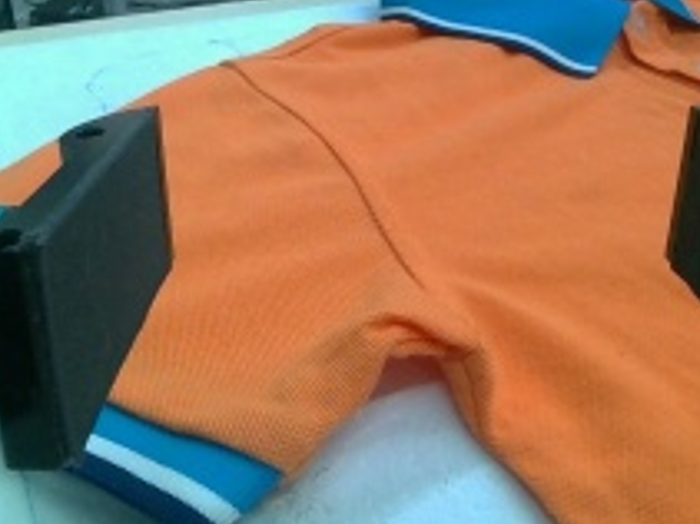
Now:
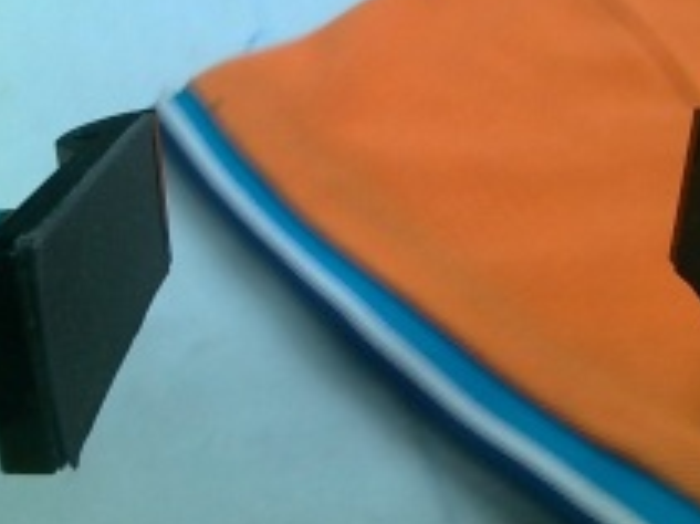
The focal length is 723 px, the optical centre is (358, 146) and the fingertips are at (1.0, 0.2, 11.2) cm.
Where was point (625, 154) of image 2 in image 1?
[275, 217]
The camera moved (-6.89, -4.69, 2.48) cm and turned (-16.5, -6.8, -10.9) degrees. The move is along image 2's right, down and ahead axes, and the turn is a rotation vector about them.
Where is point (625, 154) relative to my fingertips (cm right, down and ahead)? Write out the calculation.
Same point in image 1: (275, 217)
Lens distortion: small
With the camera's turn undone = (275, 217) rotated by (16.5, 6.8, 10.9) degrees = (369, -1)
Parallax in x = 369 - 625 = -256 px
Pixels from centre = 369 - 358 = 11 px
Depth = (focal length × move right - pixels from centre × move ahead) / parallax = (723 × (-6.89) - 11 × 2.48) / (-256) = (-4981.47 - 27.28) / (-256) = -5008.75 / (-256) = 19.6 cm
Right of the camera = (x - centre x) × depth / focal length = (625 - 358) × 19.6 / 723 = 7.2 cm
Down from the camera = (y - centre y) × depth / focal length = (154 - 146) × 19.6 / 723 = 0.2 cm
Offset = (right, down, depth) - fingertips = (7.2, 0.2, 19.6) - (1.0, 0.2, 11.2) = (6.2, 0.0, 8.4) cm
Would closing now pinch that exact spot? no
